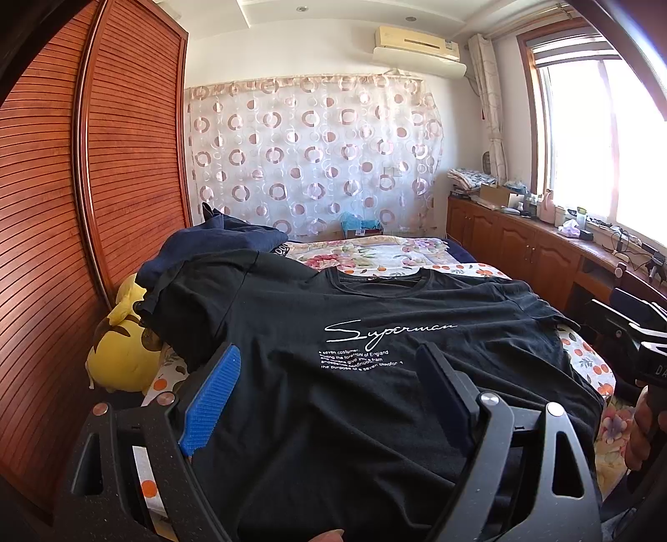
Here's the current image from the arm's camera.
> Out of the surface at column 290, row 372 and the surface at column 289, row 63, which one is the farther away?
The surface at column 289, row 63.
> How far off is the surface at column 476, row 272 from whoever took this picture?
~507mm.
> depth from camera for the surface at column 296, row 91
~1618mm.
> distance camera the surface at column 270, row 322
~321mm.
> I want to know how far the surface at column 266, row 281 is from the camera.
~363mm.
